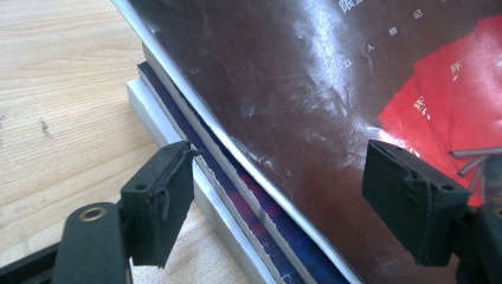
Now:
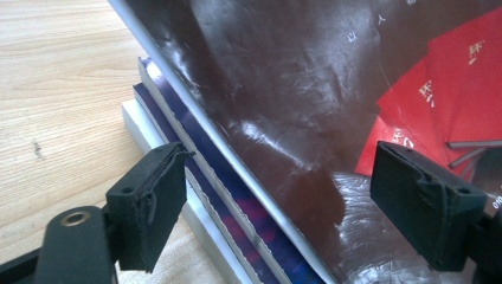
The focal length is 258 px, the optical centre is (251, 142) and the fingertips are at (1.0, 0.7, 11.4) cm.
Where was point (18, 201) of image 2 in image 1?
[28, 177]
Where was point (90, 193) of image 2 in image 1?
[97, 170]
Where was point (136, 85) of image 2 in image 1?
[141, 64]
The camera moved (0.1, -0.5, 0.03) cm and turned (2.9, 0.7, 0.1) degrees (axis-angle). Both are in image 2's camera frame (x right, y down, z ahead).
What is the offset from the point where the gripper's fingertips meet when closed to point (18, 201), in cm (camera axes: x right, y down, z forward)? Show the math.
In image 1: (28, 177)
Lens distortion: small
Corrected for the turn = (28, 177) rotated by (-2.9, -0.7, -0.1) degrees = (21, 191)
Parallax in y = 191 - 201 = -10 px
Pixels from centre = 191 - 142 = 49 px
Depth = (focal length * move down - pixels from centre * move ahead) / parallax = (258 * (-0.5) - 49 * 0.03) / (-10) = (-129 - 1.47) / (-10) = -130.47 / (-10) = 13.0 cm
Right of the camera ~ -11.9 cm
Down from the camera ~ 3.0 cm
Offset = (right, down, depth) - fingertips = (-11.9, 3.0, 13.0) - (1.0, 0.7, 11.4) = (-12.9, 2.3, 1.6) cm
If I closed now, would that point be between the fingertips? no
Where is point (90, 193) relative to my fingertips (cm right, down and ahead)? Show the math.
In image 1: (97, 170)
Lens distortion: small
Corrected for the turn = (97, 170) rotated by (-2.9, -0.7, -0.1) degrees = (92, 184)
Parallax in y = 184 - 193 = -9 px, too small to triangulate
Estimated depth ~ 14.2 cm
Right of the camera ~ -9.0 cm
Down from the camera ~ 2.9 cm
Offset = (right, down, depth) - fingertips = (-9.0, 2.9, 14.2) - (1.0, 0.7, 11.4) = (-10.0, 2.2, 2.8) cm
If I closed now, would that point be between the fingertips? no
